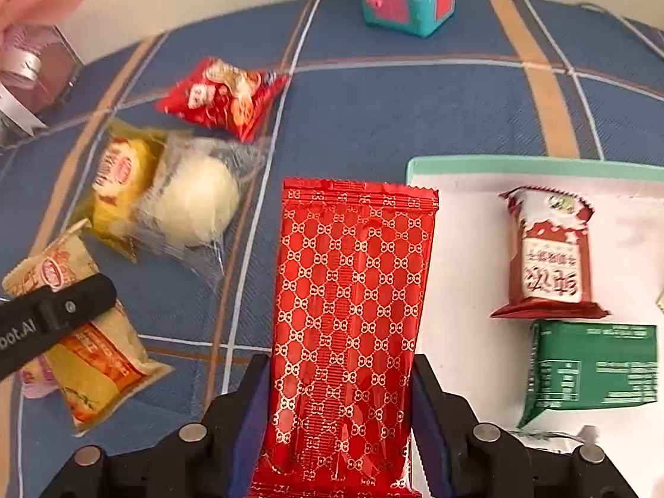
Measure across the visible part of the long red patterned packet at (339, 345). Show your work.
Physical size ≈ 4.3 cm
Edges: (271, 342), (414, 350)
Size in the image = sqrt((414 - 271)^2 + (350 - 342)^2) = 143 px
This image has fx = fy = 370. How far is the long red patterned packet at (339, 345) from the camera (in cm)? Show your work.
Depth = focal length * physical size / size in the image = 370 * 4.3 / 143 = 11.1 cm
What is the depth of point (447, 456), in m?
0.07
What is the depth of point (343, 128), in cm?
24.1
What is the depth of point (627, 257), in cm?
17.3
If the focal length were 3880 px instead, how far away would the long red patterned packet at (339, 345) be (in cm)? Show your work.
Depth = focal length * physical size / size in the image = 3880 * 4.3 / 143 = 116.7 cm
